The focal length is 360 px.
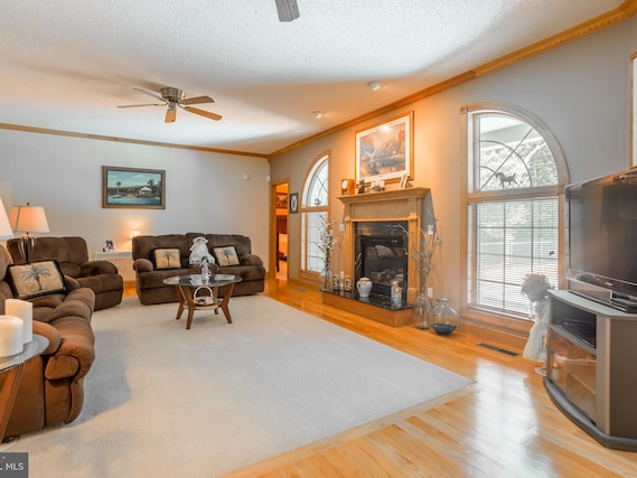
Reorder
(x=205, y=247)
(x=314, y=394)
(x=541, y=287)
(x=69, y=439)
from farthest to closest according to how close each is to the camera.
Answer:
(x=205, y=247)
(x=541, y=287)
(x=314, y=394)
(x=69, y=439)

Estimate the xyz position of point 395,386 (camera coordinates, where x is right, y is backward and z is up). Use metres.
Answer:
(0.55, -2.54, -1.05)

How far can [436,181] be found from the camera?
4208 mm

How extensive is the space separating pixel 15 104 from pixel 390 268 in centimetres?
548

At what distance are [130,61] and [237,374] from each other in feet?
10.2

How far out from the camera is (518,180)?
3507 millimetres

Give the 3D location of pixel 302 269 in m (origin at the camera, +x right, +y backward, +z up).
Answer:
(-0.31, -6.91, -0.59)

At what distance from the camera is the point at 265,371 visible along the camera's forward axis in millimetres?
2788

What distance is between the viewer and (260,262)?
236 inches

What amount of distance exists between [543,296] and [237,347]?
2.69 m

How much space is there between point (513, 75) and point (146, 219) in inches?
245

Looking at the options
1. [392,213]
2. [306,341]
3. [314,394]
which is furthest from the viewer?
[392,213]

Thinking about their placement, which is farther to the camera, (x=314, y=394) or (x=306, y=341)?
(x=306, y=341)

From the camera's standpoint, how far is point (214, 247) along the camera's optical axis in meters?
6.11

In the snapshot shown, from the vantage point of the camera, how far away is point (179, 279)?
4.25 m

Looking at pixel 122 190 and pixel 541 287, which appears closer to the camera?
pixel 541 287

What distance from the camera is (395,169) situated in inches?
187

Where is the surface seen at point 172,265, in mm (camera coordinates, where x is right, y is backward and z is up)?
(-2279, -5485, -420)

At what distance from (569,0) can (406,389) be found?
3.01m

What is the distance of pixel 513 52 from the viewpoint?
11.0ft

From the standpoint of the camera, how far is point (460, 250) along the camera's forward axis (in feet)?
12.9

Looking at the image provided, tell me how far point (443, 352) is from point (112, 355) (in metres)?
2.95

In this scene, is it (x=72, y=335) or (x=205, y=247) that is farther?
(x=205, y=247)
